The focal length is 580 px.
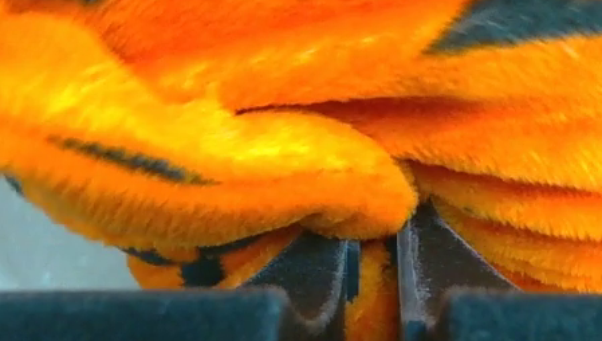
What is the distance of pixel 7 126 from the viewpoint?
92mm

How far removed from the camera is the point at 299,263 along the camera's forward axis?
0.291ft

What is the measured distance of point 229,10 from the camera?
100mm

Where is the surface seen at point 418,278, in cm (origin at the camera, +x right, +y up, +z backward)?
(1.6, -1.5, -8.0)

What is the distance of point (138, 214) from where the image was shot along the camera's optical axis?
89 mm

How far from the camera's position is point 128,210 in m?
0.09

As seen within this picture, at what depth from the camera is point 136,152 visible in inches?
3.44

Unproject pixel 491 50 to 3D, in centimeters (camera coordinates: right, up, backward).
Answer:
(3.0, 1.9, -8.8)

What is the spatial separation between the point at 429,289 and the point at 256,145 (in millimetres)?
32

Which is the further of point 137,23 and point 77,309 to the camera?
point 137,23

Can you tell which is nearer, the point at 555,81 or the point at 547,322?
the point at 547,322

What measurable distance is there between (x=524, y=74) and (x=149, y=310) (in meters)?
0.07

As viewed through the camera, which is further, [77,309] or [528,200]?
[528,200]

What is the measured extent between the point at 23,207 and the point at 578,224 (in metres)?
0.22

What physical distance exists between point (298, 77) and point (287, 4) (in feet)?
0.04

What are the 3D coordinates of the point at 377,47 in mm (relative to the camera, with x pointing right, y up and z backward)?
(12, 20, -91)

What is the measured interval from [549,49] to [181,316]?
7.3 cm

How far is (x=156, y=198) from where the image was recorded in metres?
0.09

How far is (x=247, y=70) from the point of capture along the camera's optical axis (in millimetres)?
95

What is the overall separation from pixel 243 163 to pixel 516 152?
0.147 ft

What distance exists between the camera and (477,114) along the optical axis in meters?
0.10
